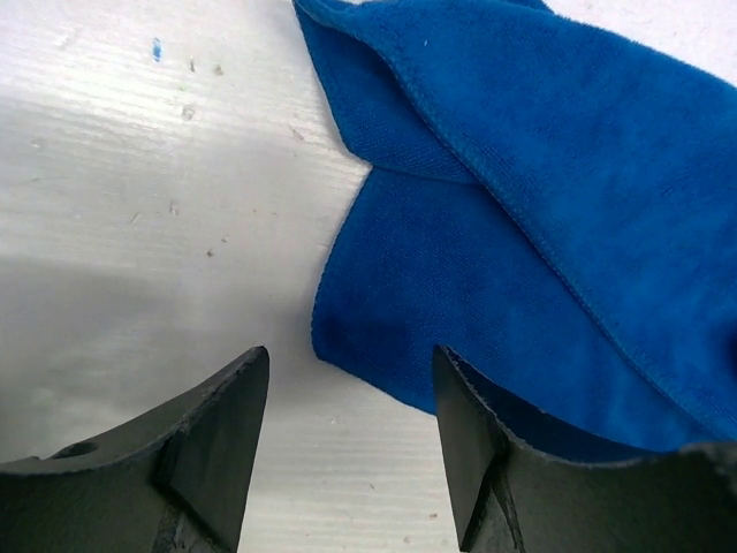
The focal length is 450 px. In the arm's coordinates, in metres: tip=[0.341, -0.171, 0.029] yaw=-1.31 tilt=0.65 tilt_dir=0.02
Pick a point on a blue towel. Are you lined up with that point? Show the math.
Blue towel: pixel (541, 224)
Where the gripper would land if lowered straight down: (344, 336)
Gap right in the picture: about 0.073 m
Gap up in the picture: about 0.041 m
Picture right, in the arm's axes = (cos(yaw), sin(yaw)) = (cos(-1.31), sin(-1.31)) = (0.258, -0.966)
Picture up, in the arm's axes = (-sin(yaw), cos(yaw)) = (0.966, 0.258)
Move = gap right * picture right + gap up * picture up = 0.073 * (0.258, -0.966) + 0.041 * (0.966, 0.258) = (0.058, -0.060) m
Target = tip + move = (0.341, -0.171) + (0.058, -0.060) = (0.399, -0.231) m
Length of the move = sqrt(0.058^2 + (-0.060)^2) = 0.083 m
Lined up (within 0.02 m)? 0.083 >= 0.02, so no
